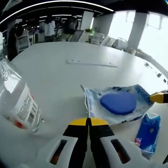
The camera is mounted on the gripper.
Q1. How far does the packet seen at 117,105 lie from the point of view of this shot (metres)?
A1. About 0.154 m.

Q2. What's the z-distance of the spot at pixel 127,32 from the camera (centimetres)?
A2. About 219.4 cm.

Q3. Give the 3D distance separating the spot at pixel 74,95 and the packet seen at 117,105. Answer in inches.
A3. About 4.7 in.

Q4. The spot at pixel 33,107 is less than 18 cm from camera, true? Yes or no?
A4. Yes.

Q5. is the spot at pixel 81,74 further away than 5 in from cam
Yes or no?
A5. Yes.

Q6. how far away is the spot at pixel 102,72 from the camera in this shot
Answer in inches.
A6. About 13.1 in.

